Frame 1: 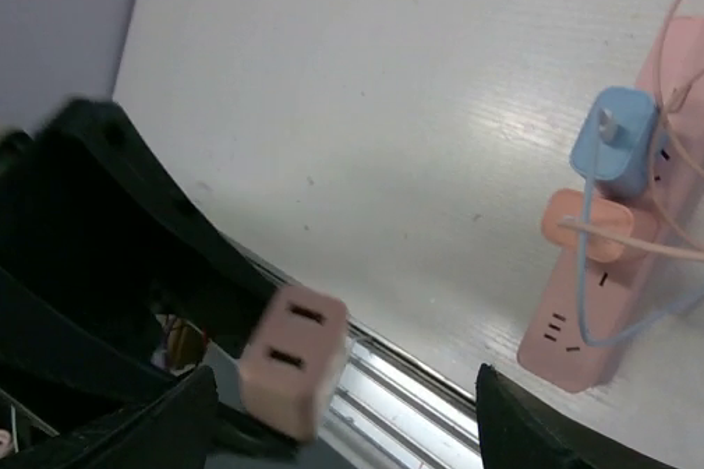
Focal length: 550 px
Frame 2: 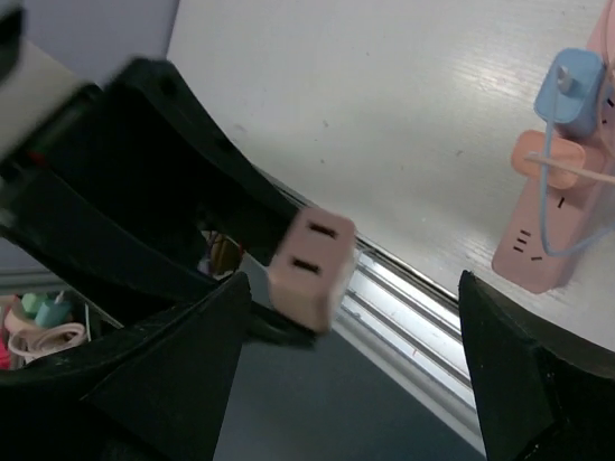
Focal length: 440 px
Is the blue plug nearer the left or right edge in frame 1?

right

